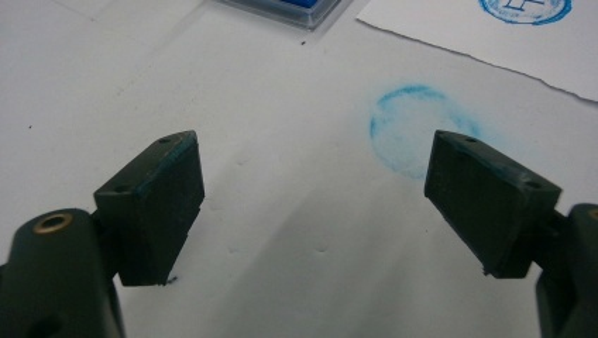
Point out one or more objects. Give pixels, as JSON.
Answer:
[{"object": "smudgy blue ring", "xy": [415, 131]}]

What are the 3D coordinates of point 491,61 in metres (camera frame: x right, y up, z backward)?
(0.093, 0.051, -0.145)

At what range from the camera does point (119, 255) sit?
0.071m

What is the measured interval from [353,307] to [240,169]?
0.245 ft

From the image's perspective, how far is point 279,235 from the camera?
0.123 metres

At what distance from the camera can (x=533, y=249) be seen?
0.070 m

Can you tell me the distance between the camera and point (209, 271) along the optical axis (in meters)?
0.121

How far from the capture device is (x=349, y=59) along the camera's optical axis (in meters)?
0.161

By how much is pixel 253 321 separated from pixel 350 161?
74 millimetres

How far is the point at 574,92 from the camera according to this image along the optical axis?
13.0 cm

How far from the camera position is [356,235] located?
0.118 metres

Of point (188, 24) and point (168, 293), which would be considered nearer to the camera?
point (168, 293)

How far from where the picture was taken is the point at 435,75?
147mm

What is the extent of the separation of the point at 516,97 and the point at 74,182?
21.5 cm

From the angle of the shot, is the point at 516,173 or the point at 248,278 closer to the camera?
the point at 516,173

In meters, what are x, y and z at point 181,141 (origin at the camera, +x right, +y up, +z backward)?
(-0.035, 0.008, -0.092)

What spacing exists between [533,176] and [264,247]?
9.0 centimetres

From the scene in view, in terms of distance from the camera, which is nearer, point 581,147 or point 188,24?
point 581,147
